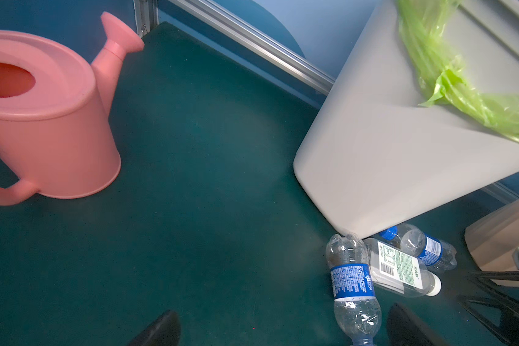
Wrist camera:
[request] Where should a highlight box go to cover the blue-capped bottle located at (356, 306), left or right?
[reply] Right.
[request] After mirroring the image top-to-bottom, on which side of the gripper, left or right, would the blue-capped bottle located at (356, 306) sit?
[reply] Right.
